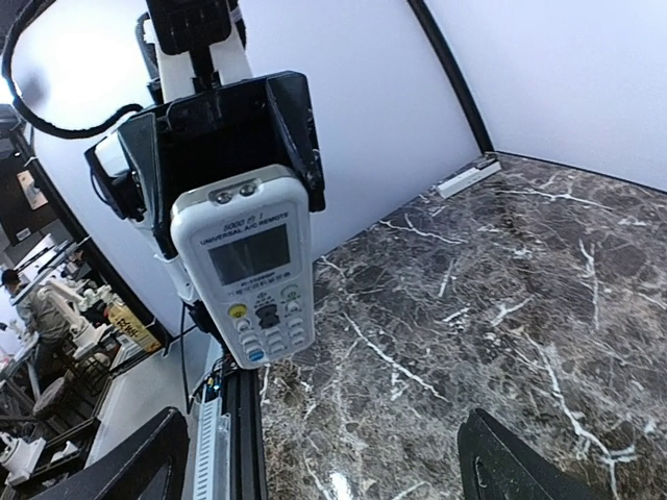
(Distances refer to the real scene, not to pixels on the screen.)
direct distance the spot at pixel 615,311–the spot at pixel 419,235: 42.0 centimeters.
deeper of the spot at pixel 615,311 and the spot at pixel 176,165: The spot at pixel 615,311.
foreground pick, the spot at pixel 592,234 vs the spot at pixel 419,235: The spot at pixel 592,234.
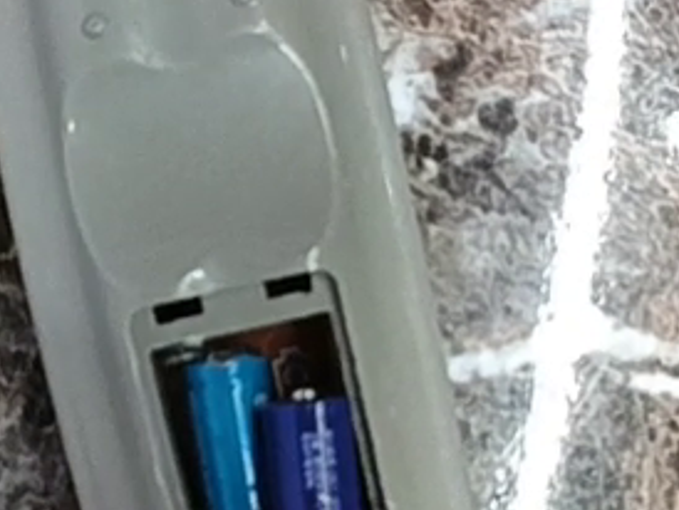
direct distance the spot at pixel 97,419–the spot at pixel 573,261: 7.1 centimeters.
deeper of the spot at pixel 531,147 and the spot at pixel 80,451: The spot at pixel 531,147.
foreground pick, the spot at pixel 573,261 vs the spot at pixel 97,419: The spot at pixel 97,419.
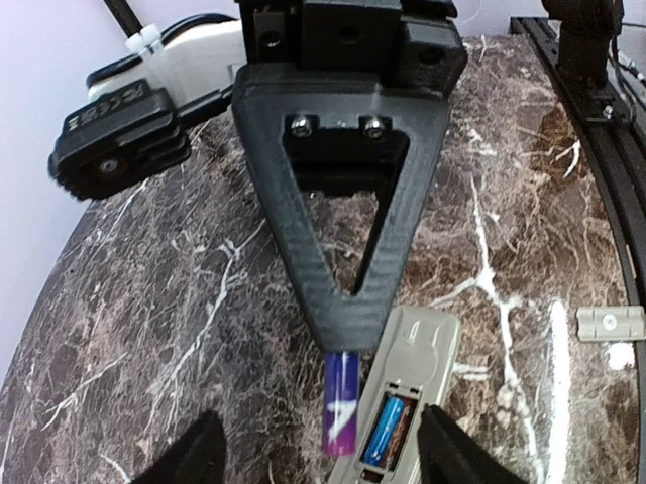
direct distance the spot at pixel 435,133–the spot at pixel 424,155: 0.8 centimeters.
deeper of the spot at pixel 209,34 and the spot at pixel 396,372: The spot at pixel 396,372.
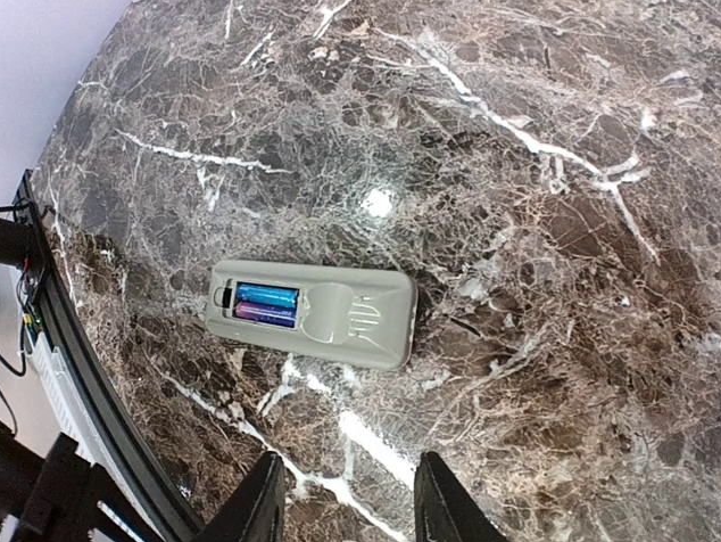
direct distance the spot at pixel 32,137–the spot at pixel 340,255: 64.6 centimeters.
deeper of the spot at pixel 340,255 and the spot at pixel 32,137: The spot at pixel 32,137.
